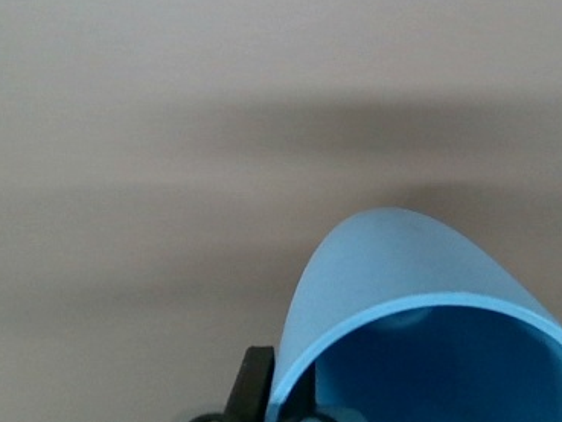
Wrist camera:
From the camera, how far is the blue cup near (437, 374)?
Answer:
The blue cup near (437, 374) sits 8.4 in from the camera.
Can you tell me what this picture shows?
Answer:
A light blue cup, seen close up with its open end facing the camera, is held by a dark gripper against a plain greyish-beige background with soft shadows.
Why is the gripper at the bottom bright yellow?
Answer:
It isn't yellow; it's black.
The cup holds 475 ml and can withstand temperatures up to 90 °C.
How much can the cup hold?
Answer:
475 ml
